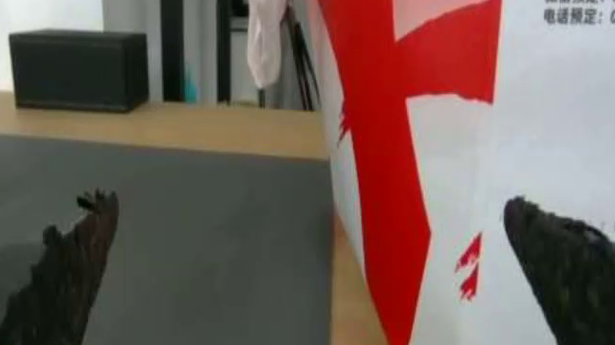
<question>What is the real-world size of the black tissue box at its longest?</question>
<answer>Looks like 22.7 cm.</answer>
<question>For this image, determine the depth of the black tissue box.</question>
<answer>Somewhere near 79.2 cm.</answer>
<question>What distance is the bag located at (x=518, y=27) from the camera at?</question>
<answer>Its depth is about 18.8 cm.</answer>
